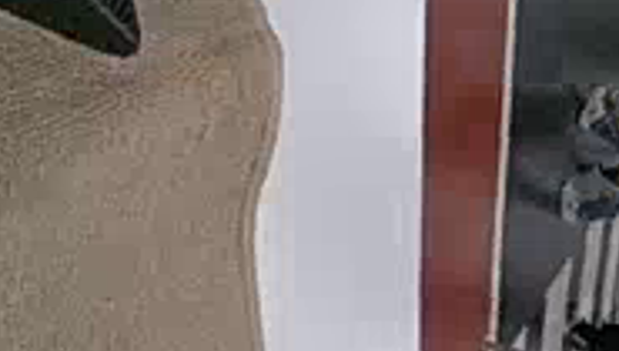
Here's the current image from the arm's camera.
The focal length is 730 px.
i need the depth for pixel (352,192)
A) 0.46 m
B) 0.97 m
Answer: A
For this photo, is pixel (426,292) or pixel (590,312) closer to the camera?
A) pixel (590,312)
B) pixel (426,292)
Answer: B
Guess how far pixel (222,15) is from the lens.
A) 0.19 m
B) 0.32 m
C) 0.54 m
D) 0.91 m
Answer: B
